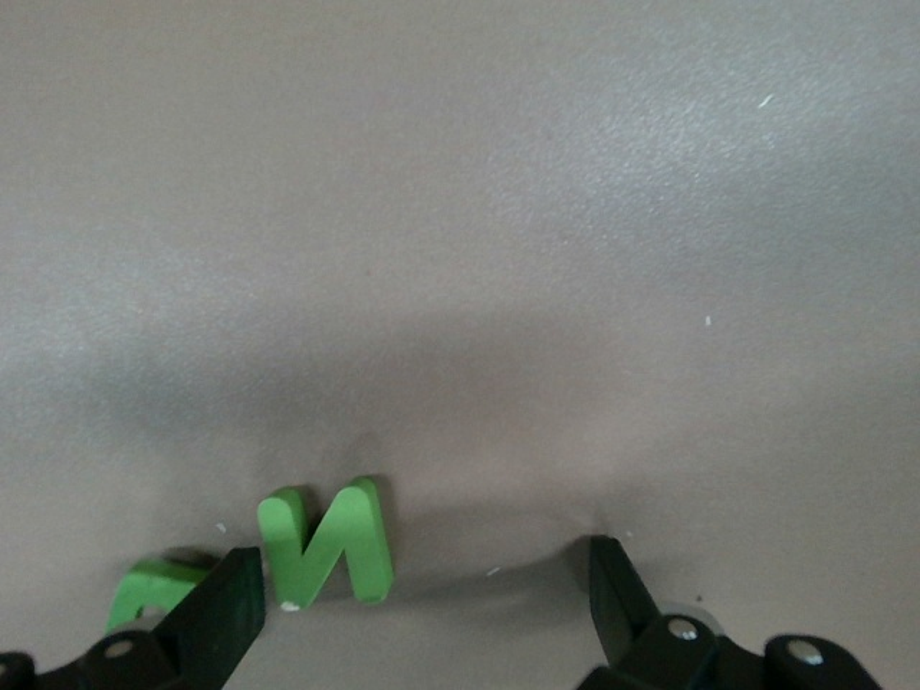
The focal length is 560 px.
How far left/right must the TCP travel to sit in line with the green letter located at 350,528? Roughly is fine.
Left 0.02 metres.

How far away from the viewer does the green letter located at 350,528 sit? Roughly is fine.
0.14 metres.

